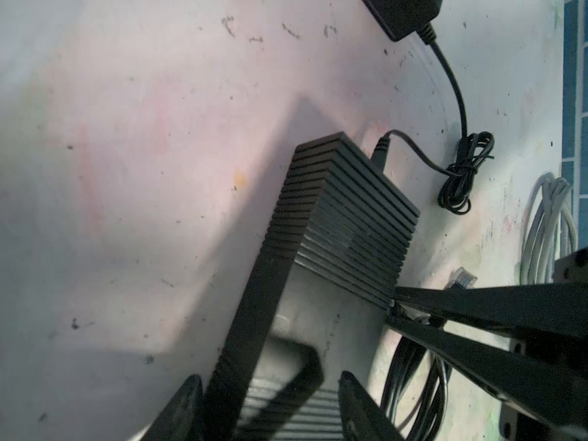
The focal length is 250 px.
Who is nearer to the camera, the spot at (54, 253) or the spot at (188, 93)? Reply in plain English.
Answer:
Going with the spot at (54, 253).
What's the z-distance of the spot at (243, 100) from the camera? Reply in plain English.
Answer:
Somewhere near 10.3 cm.
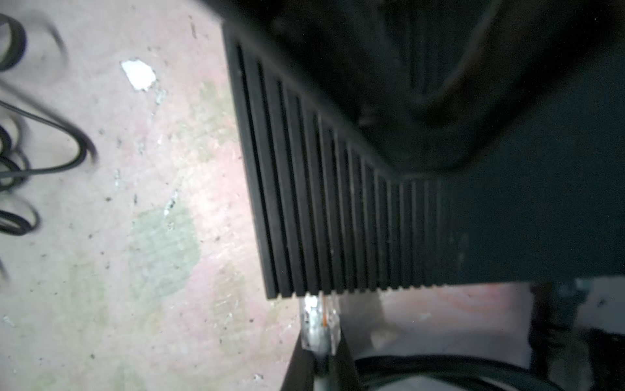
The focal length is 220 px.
Who is nearer to the camera, the spot at (266, 362) or the spot at (179, 118)? Reply in plain English.
Answer:
Going with the spot at (179, 118).
What's the z-distance of the spot at (209, 307) from the camera? Reply in plain English.
Answer:
Somewhere near 9.9 cm.
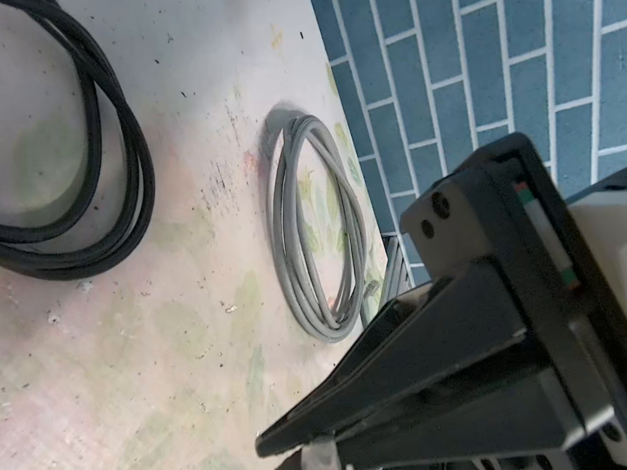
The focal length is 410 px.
Who is nearer to the camera, the spot at (324, 138) or the spot at (533, 29)? Reply in plain English.
Answer:
Going with the spot at (324, 138).
What's the z-distance of the spot at (514, 96) from the camera? Reply in plain English.
Answer:
Somewhere near 51.6 cm.
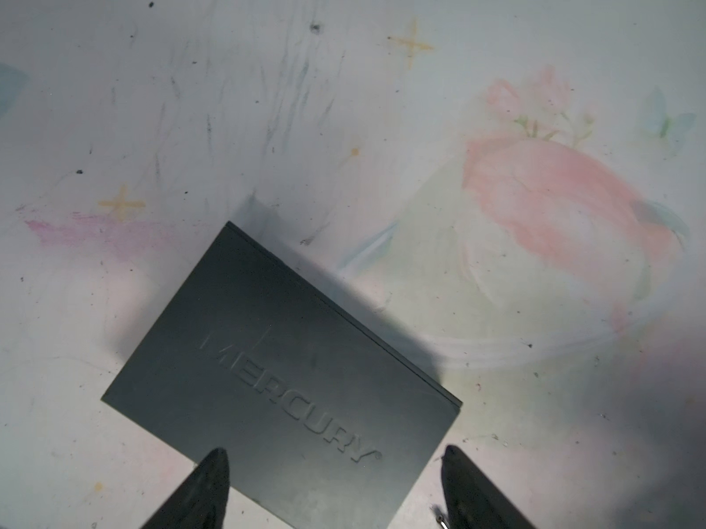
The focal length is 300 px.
What's the z-distance of the spot at (500, 482) from the camera? Reply in plain English.
Answer:
Somewhere near 19.8 cm.
